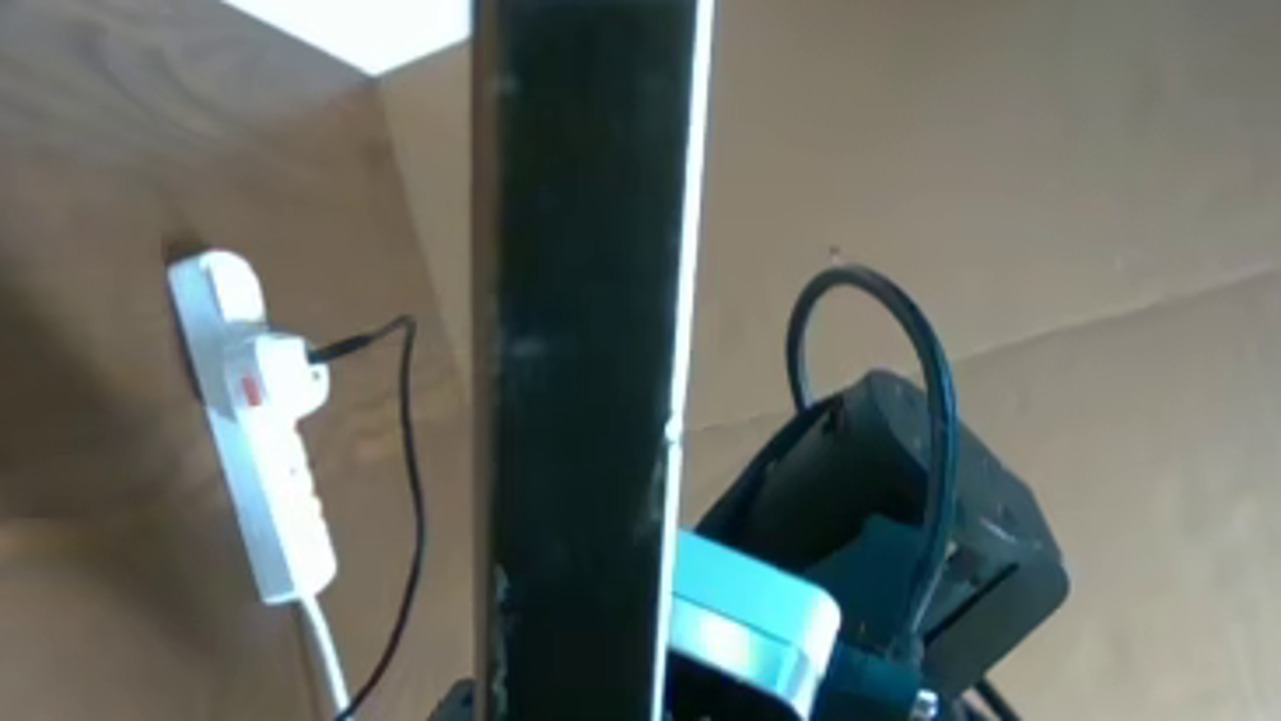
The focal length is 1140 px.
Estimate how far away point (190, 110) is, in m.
0.736
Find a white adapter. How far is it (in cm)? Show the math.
Pixel: (260, 379)
Edge pixels: (226, 254), (324, 586)
Span in the image = sqrt((324 - 226)^2 + (586 - 254)^2) = 346 px
Actual span: about 20.4 cm
Depth = focal length * actual span / span in the image = 1140 * 20.4 / 346 = 67.2 cm
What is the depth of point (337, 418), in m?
0.813
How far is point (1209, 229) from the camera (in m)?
0.884
